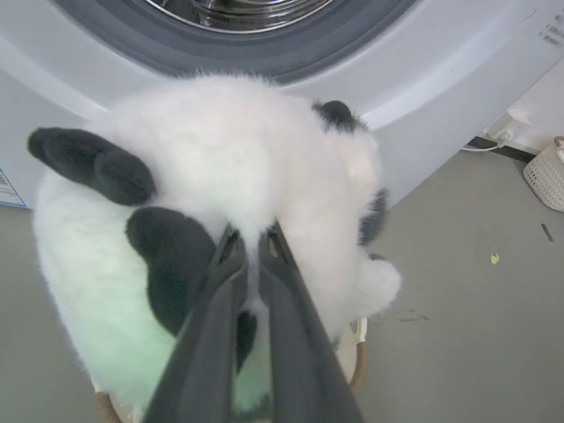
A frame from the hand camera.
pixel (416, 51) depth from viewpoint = 25.5cm
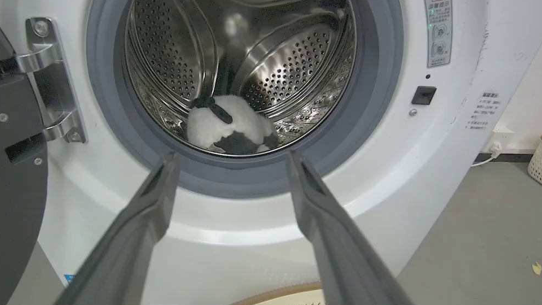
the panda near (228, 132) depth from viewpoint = 45.5cm
